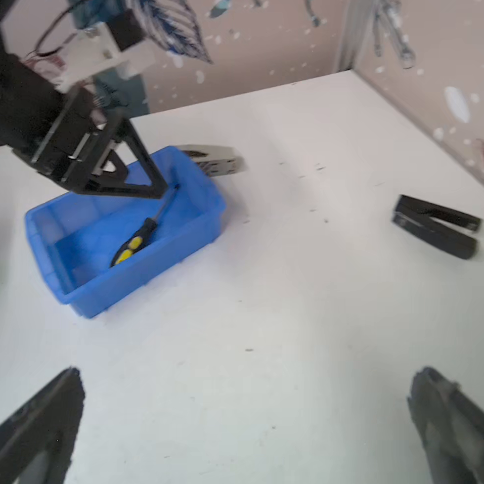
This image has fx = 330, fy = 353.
Before I do anything, I need to know how wide the black stapler seen at x=417, y=214 is.
50 mm.
